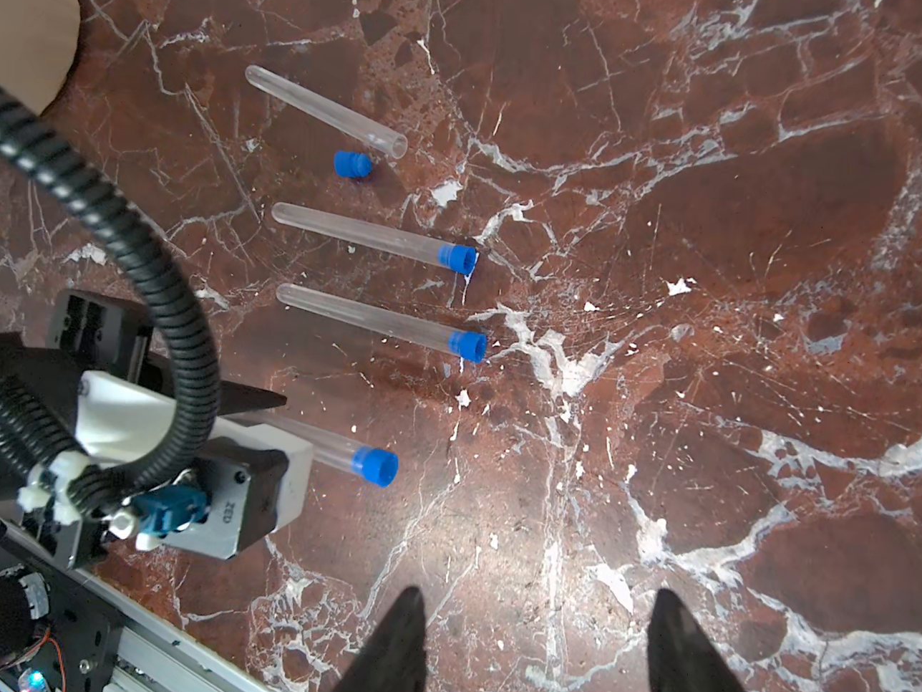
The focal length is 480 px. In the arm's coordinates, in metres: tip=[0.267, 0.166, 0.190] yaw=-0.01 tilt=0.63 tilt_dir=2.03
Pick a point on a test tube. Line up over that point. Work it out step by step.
Test tube: at (446, 339)
Spot straight below the gripper: (640, 461)
Offset right in the image ≈ -0.116 m
Offset up in the image ≈ 0.065 m
Image right, in the arm's axes = (cos(yaw), sin(yaw)) = (cos(-0.01), sin(-0.01)) = (1.000, -0.010)
Image up, in the arm's axes = (-sin(yaw), cos(yaw)) = (0.010, 1.000)
Move = offset right * image right + offset up * image up = -0.116 * (1.000, -0.010) + 0.065 * (0.010, 1.000) = (-0.115, 0.066) m
Target = tip + move = (0.267, 0.166) + (-0.115, 0.066) = (0.152, 0.232) m
Distance to move = sqrt((-0.115)^2 + 0.066^2) = 0.133 m
Lined up already (within 0.02 m)? 0.133 >= 0.02, so no
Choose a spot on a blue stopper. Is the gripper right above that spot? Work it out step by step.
Blue stopper: at (351, 163)
Spot straight below the gripper: (640, 461)
Offset right in the image ≈ -0.185 m
Offset up in the image ≈ 0.175 m
Image right, in the arm's axes = (cos(yaw), sin(yaw)) = (cos(-0.01), sin(-0.01)) = (1.000, -0.010)
Image up, in the arm's axes = (-sin(yaw), cos(yaw)) = (0.010, 1.000)
Move = offset right * image right + offset up * image up = -0.185 * (1.000, -0.010) + 0.175 * (0.010, 1.000) = (-0.183, 0.177) m
Target = tip + move = (0.267, 0.166) + (-0.183, 0.177) = (0.084, 0.343) m
Distance to move = sqrt((-0.183)^2 + 0.177^2) = 0.255 m
Lined up (within 0.02 m)? 0.255 >= 0.02, so no
